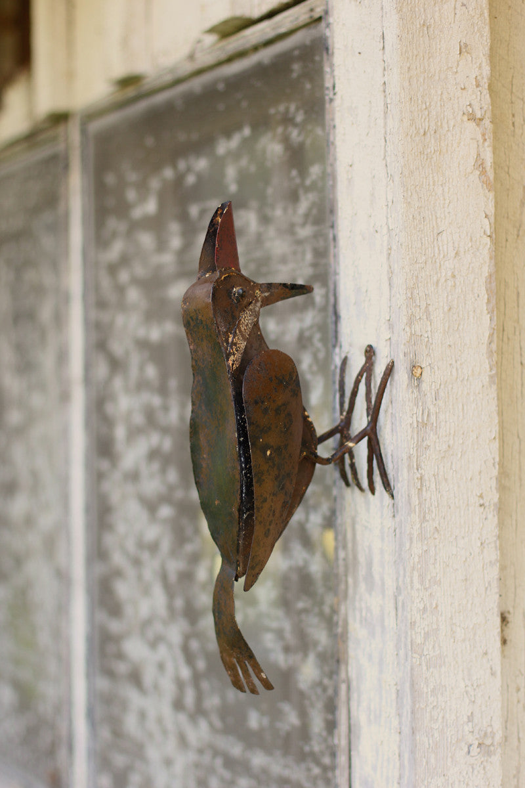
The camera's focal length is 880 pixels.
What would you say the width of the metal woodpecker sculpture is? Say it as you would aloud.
One hundred twenty-two millimetres
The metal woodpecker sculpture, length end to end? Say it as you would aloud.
Three hundred twenty millimetres
